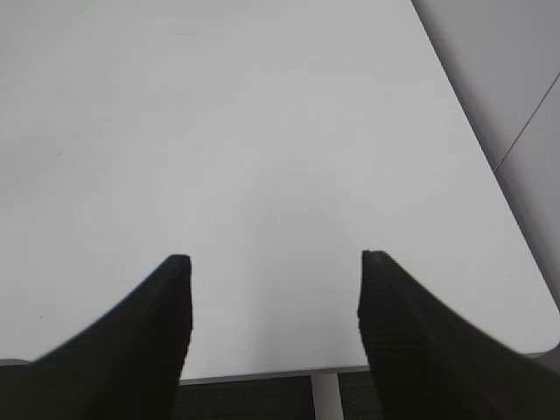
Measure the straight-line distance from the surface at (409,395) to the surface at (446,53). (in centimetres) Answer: 58.7 centimetres
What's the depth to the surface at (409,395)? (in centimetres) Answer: 8.4 centimetres
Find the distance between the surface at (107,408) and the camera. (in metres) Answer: 0.063 metres
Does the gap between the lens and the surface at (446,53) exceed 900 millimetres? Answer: nope
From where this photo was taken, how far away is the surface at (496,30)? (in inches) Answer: 18.7 inches
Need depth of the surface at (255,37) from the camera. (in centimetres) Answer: 58.2 centimetres
